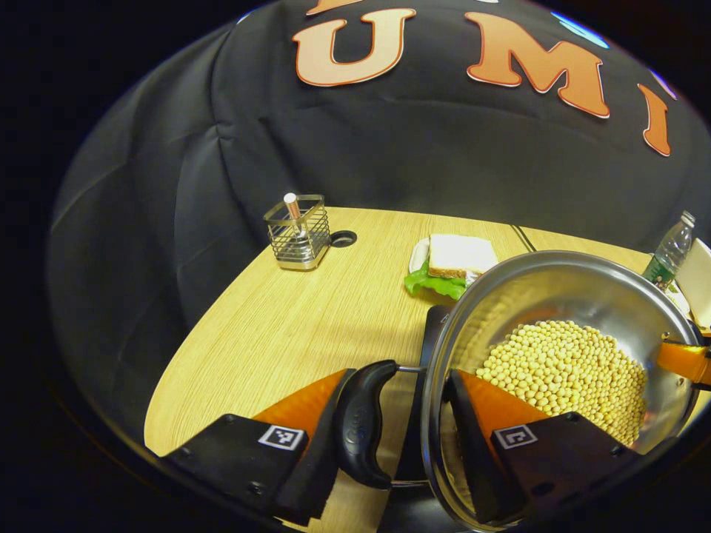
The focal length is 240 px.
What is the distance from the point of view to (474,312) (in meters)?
0.140

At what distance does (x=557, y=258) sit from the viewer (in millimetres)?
147

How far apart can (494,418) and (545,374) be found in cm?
11.4

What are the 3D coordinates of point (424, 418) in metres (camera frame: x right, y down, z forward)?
(0.028, 0.080, 0.085)

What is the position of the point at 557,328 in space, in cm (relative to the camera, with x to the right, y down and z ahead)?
(18.9, 6.9, 15.8)

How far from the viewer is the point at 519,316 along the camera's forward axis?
0.560 feet

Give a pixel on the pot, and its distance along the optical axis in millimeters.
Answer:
(559, 296), 162 millimeters

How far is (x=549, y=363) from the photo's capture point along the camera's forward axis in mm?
130

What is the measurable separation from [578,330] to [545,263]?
9.9 centimetres

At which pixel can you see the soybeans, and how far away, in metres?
(566, 377), 0.112 metres

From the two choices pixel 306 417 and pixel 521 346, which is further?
pixel 521 346

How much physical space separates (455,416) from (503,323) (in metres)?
0.123

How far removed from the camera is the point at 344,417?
84 millimetres

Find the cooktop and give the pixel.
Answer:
(433, 326)

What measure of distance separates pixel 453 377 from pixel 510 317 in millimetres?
102

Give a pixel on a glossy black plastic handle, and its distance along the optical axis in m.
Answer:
(363,422), 0.082 m

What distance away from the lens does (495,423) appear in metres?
0.061

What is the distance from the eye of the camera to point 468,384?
98 mm

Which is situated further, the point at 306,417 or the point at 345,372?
the point at 345,372

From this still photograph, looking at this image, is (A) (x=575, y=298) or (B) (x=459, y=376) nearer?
(B) (x=459, y=376)

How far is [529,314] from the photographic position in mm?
172
